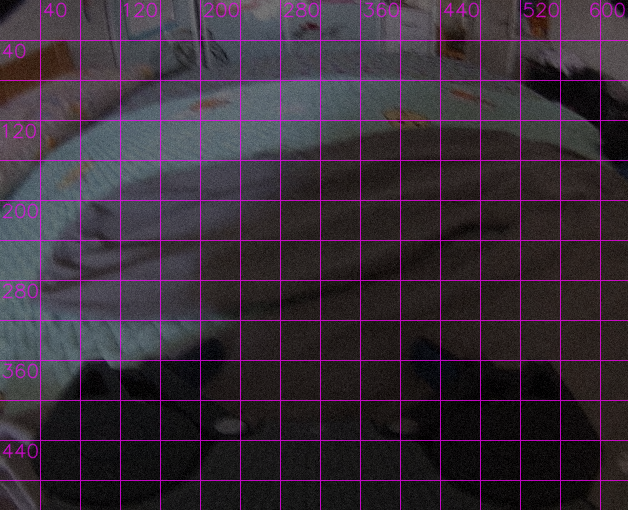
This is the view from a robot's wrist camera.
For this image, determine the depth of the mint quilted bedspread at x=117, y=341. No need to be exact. 0.16 m
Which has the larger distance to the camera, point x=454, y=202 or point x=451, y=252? point x=454, y=202
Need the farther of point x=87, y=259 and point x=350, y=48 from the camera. point x=350, y=48
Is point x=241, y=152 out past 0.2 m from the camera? yes
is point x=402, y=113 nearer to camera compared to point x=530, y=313 no
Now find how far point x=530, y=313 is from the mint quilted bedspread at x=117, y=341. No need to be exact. 0.27 m
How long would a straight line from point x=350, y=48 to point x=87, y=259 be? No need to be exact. 2.32 m
